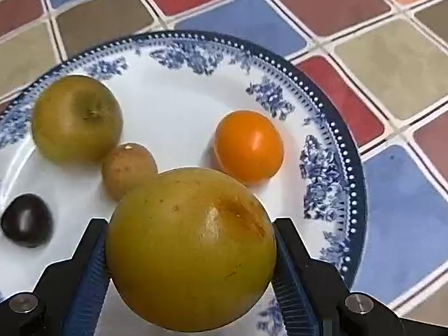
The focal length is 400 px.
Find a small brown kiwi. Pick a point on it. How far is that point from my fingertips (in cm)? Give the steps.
Where the fingertips would meet: pixel (193, 231), depth ≈ 12.9 cm
Small brown kiwi: pixel (127, 170), depth ≈ 18.2 cm
Forward = object depth − fingertip depth = 18.2 − 12.9 = 5.3 cm
Right of the fingertips ≈ -3.0 cm
Down from the fingertips ≈ -1.4 cm
Total distance = √(forward² + right² + down²) = √(5.3² + (-3.0)² + (-1.4)²) = 6.2 cm
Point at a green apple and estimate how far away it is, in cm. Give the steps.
Position in the image: (75, 115)
Opposite edges: (72, 166), (81, 76)
Size in pixels = √((81 − 72)² + (166 − 76)²) = 90 px
Actual size ≈ 4.5 cm
Distance from the camera = focal length × actual size ÷ size in pixels = 400 × 4.5 ÷ 90 = 20.0 cm
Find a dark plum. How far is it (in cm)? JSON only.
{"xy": [25, 219], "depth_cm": 17.7}
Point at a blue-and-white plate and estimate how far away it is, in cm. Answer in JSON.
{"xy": [325, 153], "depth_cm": 18.1}
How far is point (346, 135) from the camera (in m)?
0.18
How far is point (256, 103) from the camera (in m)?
0.21
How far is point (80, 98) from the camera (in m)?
0.19
